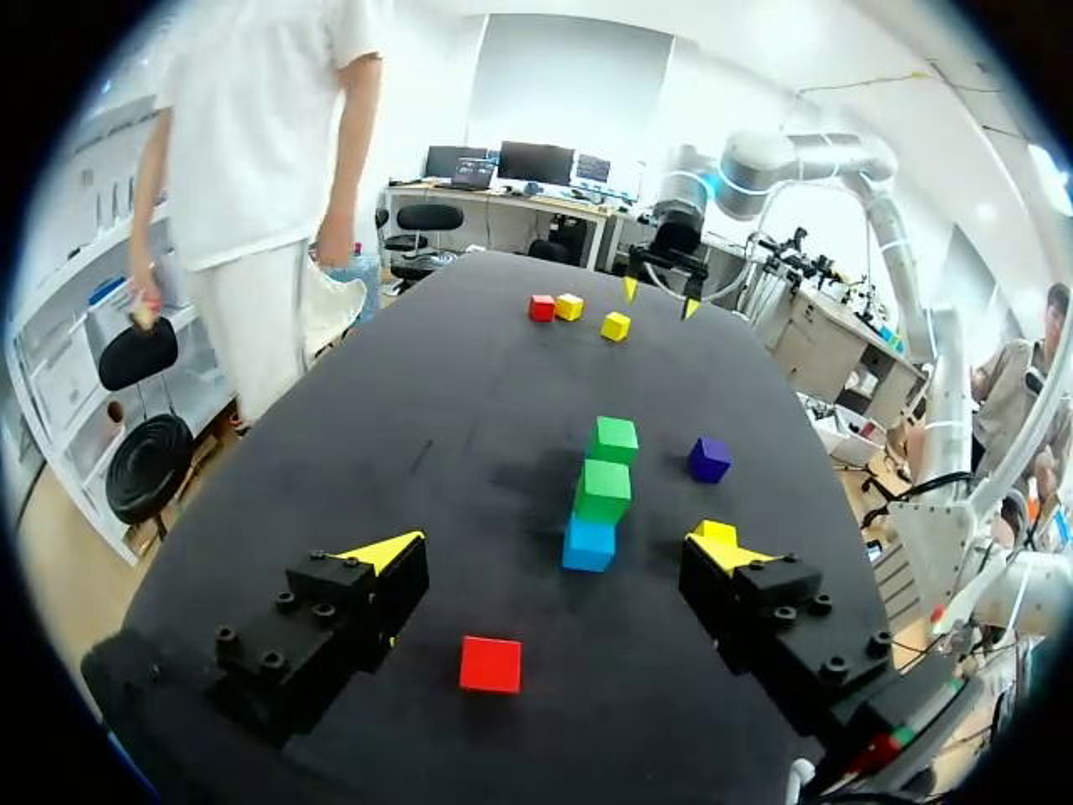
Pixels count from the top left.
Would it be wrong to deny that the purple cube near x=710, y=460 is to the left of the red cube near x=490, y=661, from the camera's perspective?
no

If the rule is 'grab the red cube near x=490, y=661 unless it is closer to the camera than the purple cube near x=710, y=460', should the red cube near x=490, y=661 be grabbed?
no

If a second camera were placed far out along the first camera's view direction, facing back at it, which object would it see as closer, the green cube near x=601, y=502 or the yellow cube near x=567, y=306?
the yellow cube

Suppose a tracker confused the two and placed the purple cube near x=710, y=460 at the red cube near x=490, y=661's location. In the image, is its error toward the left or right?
left

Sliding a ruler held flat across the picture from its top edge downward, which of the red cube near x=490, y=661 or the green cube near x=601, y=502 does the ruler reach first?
the green cube

